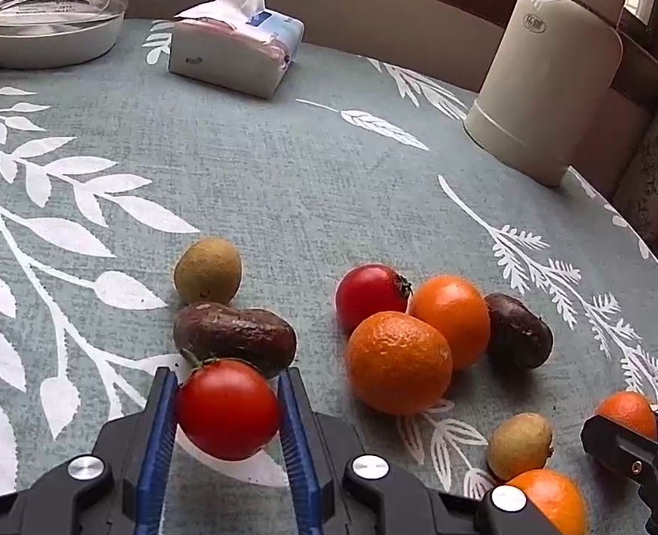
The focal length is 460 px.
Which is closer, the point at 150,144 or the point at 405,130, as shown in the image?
the point at 150,144

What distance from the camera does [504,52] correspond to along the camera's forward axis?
41.1cm

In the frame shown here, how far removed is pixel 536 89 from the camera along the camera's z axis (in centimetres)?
39.1

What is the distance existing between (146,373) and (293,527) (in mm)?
72

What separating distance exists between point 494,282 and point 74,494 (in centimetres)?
24.6

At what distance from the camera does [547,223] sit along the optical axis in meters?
0.347

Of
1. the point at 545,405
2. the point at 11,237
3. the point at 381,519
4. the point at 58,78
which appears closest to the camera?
the point at 381,519

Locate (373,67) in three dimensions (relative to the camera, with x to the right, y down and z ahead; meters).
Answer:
(0.060, -0.228, 0.497)

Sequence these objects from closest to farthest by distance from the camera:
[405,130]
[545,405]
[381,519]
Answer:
[381,519]
[545,405]
[405,130]

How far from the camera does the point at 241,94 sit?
0.344m

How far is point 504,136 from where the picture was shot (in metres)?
0.426

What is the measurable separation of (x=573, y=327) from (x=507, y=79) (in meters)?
0.270

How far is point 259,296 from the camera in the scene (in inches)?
7.52

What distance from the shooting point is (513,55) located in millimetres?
398

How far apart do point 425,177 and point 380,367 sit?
202 millimetres

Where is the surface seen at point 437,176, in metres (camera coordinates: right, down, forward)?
(0.081, -0.065, 0.327)

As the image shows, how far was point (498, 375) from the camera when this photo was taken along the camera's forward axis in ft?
0.673

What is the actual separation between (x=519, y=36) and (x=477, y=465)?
395 millimetres

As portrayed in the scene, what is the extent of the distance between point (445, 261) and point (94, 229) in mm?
186

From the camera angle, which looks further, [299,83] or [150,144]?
[299,83]

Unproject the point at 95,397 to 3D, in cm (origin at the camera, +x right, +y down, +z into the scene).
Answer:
(-7.4, 4.3, 13.1)

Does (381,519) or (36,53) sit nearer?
(381,519)

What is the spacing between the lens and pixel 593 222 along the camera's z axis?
1.313 ft
